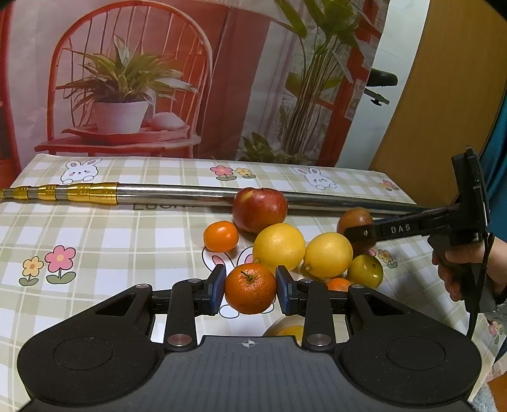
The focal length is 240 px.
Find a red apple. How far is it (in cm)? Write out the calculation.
Location: (260, 209)
Endpoints: (232, 211), (287, 212)
Size in the image = sqrt((287 - 232)^2 + (212 - 211)^2) = 55 px
True size: about 6.7 cm
Depth = focal length * true size / size in the image = 240 * 6.7 / 55 = 29.2 cm
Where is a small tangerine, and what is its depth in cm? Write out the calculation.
Location: (221, 236)
Endpoints: (203, 236), (239, 236)
Size in the image = 239 - 203 = 36 px
True size: about 4.0 cm
Depth = focal length * true size / size in the image = 240 * 4.0 / 36 = 26.7 cm
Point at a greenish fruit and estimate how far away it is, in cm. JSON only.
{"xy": [364, 270], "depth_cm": 25.2}
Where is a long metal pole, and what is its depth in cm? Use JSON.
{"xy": [177, 194], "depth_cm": 30.3}
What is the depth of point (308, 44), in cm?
50.5
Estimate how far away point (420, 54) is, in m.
0.425
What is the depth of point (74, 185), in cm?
26.1
